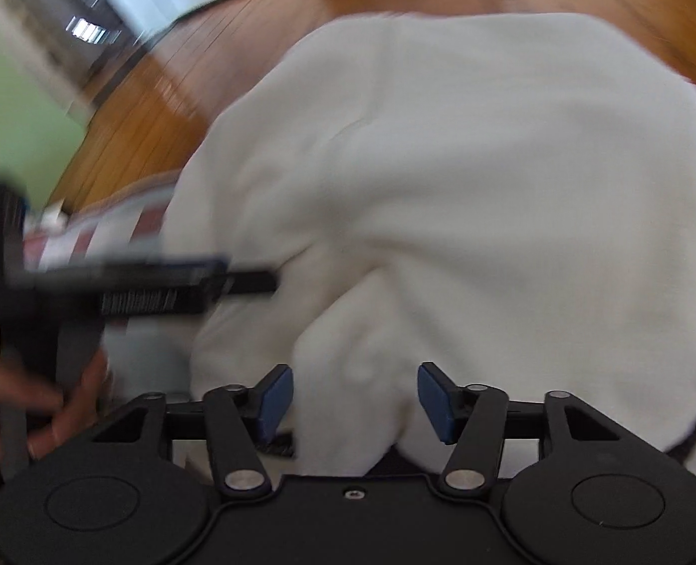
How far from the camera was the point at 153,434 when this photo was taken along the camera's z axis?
68 millimetres

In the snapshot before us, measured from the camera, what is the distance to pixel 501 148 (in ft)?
0.658

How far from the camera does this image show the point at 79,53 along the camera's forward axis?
1.684 m

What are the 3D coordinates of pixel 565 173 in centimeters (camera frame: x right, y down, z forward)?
(12.3, -6.3, 18.0)

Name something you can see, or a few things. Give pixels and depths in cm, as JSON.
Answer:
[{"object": "rug", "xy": [77, 236], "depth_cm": 51.9}]

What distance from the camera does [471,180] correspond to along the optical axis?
20.6 centimetres

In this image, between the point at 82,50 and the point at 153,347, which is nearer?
the point at 153,347

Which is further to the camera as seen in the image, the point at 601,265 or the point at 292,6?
the point at 292,6

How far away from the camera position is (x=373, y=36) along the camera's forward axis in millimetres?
273

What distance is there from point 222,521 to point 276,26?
2.893ft

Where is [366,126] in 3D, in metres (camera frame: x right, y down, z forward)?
(0.012, -0.110, 0.247)

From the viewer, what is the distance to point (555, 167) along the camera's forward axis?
0.600 ft

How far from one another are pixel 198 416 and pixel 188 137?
577 millimetres

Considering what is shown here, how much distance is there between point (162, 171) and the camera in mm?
517

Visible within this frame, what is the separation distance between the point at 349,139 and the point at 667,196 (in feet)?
0.697

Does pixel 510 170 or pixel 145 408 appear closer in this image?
pixel 145 408

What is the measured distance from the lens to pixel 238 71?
0.605m

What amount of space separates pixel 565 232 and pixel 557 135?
64 millimetres
